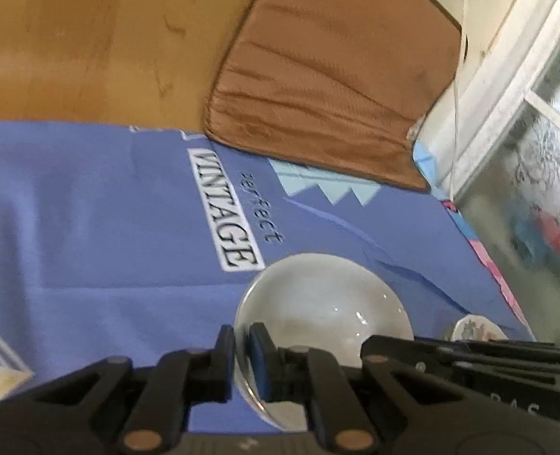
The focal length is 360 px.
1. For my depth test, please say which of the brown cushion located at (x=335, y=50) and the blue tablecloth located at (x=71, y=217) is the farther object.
the brown cushion
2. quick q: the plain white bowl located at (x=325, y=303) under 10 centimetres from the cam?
No
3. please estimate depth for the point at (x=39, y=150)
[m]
Around 0.277 metres.
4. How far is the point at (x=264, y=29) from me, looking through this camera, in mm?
About 393 millimetres.
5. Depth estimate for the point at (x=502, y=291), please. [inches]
Around 16.3 inches.
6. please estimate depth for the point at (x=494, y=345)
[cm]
I'd estimate 15.1 centimetres.
